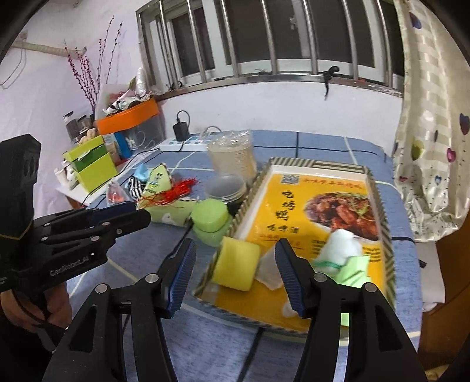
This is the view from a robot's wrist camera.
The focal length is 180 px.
Question: Does the yellow sponge fit in 7.4 cm of space side to side? Reply YES or NO.
Answer: YES

Question: Give the 3D distance separating the orange bin at (x=129, y=117) and the green box at (x=91, y=167). Roughly is fine.
Answer: about 24 cm

Question: Give me the depth of the yellow tray. Roughly is fine.
Answer: about 24 cm

Question: Depth check: which is nearer the camera, the yellow sponge or the green box?
Answer: the yellow sponge

Question: Could you tell me how far apart the yellow tray at (x=377, y=201) and the yellow sponge at (x=236, y=263) really are? Roughly is fine.
Answer: about 26 cm

